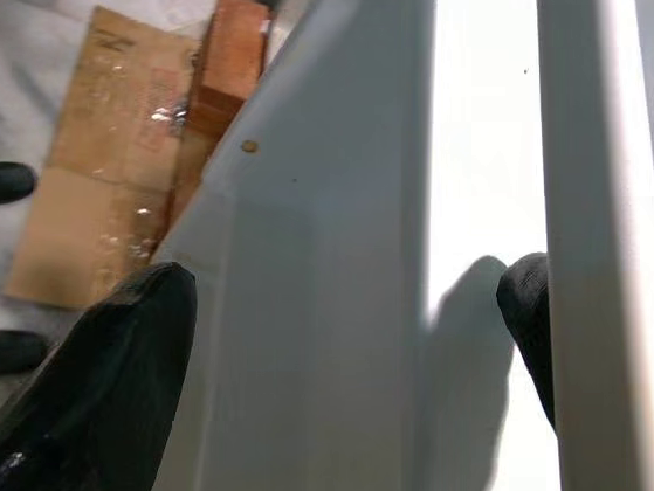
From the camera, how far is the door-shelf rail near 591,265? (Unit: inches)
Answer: 2.4 in.
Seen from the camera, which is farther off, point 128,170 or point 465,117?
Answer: Point 128,170.
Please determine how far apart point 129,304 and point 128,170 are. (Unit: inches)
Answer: 32.2 in.
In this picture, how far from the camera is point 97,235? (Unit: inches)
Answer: 30.2 in.
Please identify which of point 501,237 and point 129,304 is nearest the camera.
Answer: Point 129,304.
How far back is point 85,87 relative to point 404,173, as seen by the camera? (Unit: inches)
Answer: 27.9 in.
